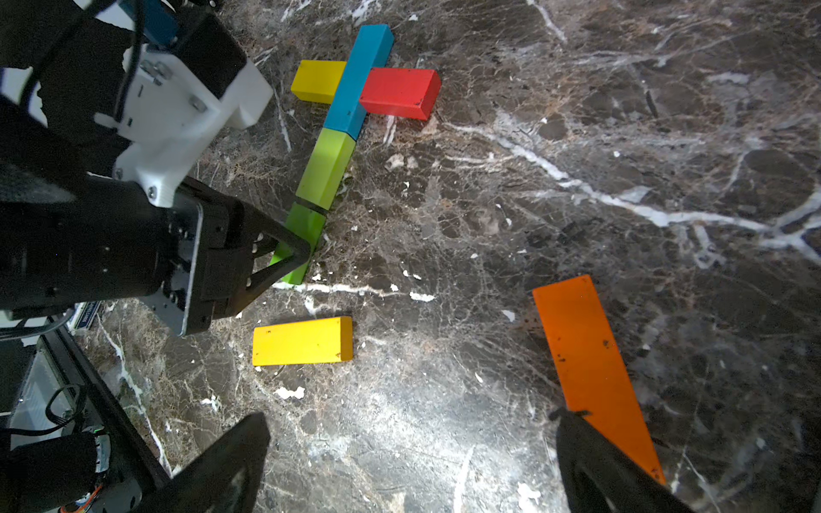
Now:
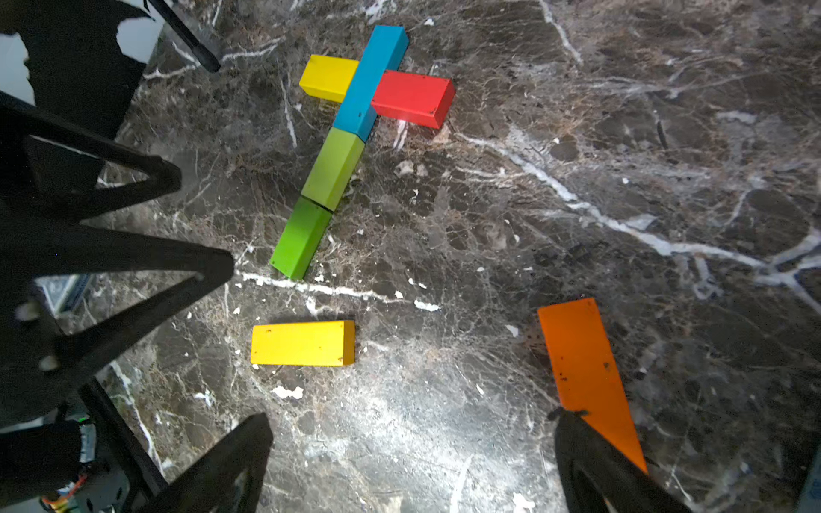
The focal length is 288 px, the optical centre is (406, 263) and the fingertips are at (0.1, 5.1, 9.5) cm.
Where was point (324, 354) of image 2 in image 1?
[322, 351]
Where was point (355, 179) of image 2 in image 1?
[348, 177]
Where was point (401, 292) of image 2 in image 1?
[396, 284]
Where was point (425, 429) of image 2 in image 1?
[426, 421]
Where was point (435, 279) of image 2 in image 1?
[430, 269]
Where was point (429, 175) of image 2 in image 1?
[419, 166]
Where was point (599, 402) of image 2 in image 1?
[601, 382]
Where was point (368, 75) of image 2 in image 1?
[356, 74]
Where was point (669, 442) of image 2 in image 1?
[678, 421]
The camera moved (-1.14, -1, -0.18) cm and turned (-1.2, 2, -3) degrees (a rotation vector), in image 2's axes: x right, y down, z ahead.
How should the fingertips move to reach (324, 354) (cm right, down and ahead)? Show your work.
Match in image 1: (322, 351)
Lens distortion: small
Without the rotation = (322, 351) rotated by (1.2, -2, 3) degrees = (307, 341)
Disparity in x = 307 − 324 = -17 px
Pixels from centre = 307 − 406 = -99 px
Depth = (focal length × move right − pixels from centre × move ahead) ÷ disparity = (288 × (-1.14) − (-99) × (-0.18)) ÷ (-17) = (-328.32 − 17.82) ÷ (-17) = -346.14 ÷ (-17) = 20.4 cm
Right of the camera ≈ -5.8 cm
Down from the camera ≈ 6.0 cm
From the fingertips = (right, down, depth) − fingertips = (-5.8, 6.0, 20.4) − (0.1, 5.1, 9.5) = (-5.9, 0.9, 10.9) cm
Would closing now pinch that exact spot? no
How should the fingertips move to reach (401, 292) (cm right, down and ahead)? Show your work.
Match in image 1: (396, 284)
Lens distortion: small
Without the rotation = (396, 284) rotated by (1.2, -2, 3) degrees = (385, 277)
Disparity in x = 385 − 401 = -16 px
Pixels from centre = 385 − 406 = -21 px
Depth = (focal length × move right − pixels from centre × move ahead) ÷ disparity = (288 × (-1.14) − (-21) × (-0.18)) ÷ (-16) = (-328.32 − 3.78) ÷ (-16) = -332.1 ÷ (-16) = 20.8 cm
Right of the camera ≈ -0.3 cm
Down from the camera ≈ 1.9 cm
From the fingertips = (right, down, depth) − fingertips = (-0.3, 1.9, 20.8) − (0.1, 5.1, 9.5) = (-0.4, -3.2, 11.3) cm
Would closing now pinch that exact spot? no
